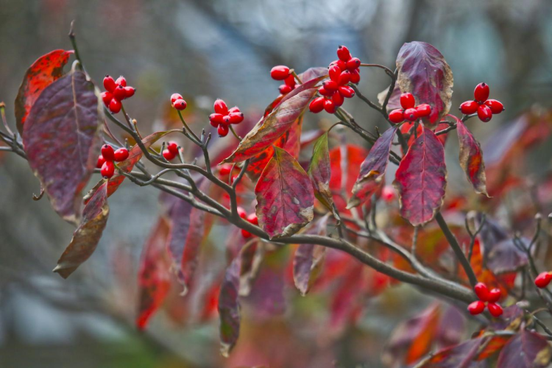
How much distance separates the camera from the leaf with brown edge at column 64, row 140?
39.9 centimeters
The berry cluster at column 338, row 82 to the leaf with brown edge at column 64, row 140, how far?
17.1 centimeters
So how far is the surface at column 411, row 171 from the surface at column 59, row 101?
20.4 centimeters
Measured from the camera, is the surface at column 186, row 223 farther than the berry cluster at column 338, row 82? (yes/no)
Yes
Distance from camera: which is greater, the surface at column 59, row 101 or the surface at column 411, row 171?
The surface at column 411, row 171
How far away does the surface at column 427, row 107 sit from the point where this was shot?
45.7 centimeters
